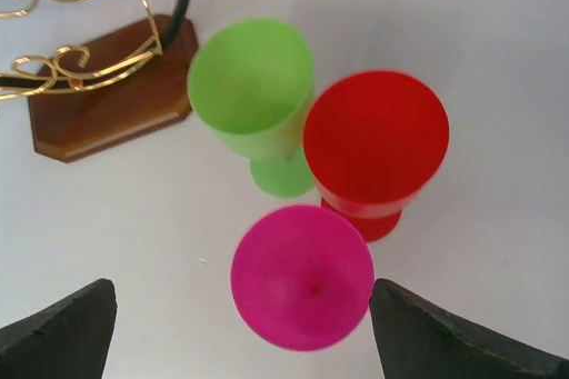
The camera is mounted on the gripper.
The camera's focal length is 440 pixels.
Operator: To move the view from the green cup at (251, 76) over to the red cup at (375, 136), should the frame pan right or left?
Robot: right
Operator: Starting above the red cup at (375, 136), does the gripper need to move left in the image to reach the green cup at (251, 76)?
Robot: yes
